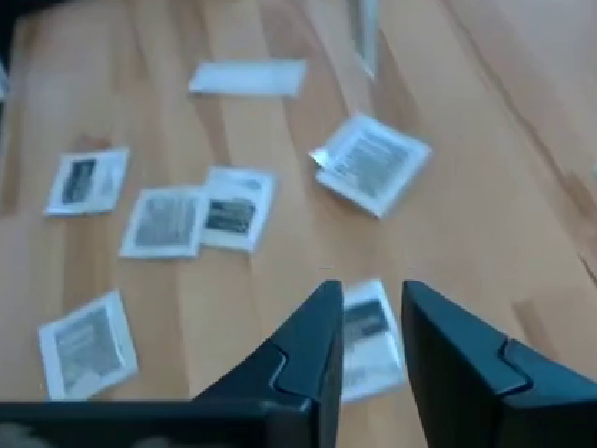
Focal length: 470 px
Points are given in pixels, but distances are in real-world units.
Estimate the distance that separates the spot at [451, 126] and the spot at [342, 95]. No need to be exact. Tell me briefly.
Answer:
About 8 centimeters, straight-line.
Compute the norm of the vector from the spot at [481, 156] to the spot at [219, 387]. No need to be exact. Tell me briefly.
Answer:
approx 25 centimeters
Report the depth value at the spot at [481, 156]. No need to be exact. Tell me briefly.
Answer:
Maybe 27 centimeters.
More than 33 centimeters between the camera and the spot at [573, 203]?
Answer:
No
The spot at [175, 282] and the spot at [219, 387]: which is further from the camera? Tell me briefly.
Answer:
Looks like the spot at [175, 282].
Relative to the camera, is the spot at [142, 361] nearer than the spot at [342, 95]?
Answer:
Yes
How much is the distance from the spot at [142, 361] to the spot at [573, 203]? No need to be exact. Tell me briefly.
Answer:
About 26 centimeters apart.
